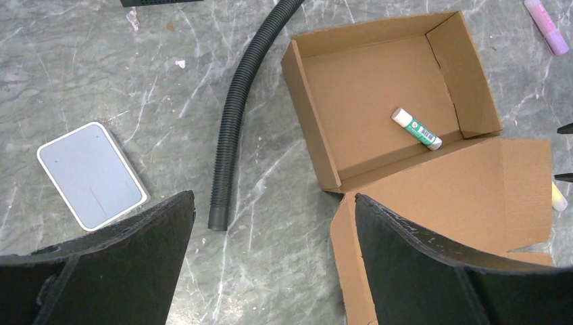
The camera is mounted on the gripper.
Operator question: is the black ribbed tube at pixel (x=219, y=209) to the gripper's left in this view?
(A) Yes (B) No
A
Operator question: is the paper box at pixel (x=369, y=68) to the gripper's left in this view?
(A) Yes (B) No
B
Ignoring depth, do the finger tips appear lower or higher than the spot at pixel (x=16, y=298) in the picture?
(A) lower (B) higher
B
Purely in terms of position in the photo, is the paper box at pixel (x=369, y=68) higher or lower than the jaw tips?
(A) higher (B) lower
A
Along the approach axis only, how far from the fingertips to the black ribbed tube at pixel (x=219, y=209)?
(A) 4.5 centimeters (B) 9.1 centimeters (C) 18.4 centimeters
B
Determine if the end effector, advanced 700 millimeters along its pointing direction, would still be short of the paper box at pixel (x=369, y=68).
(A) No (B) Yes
A
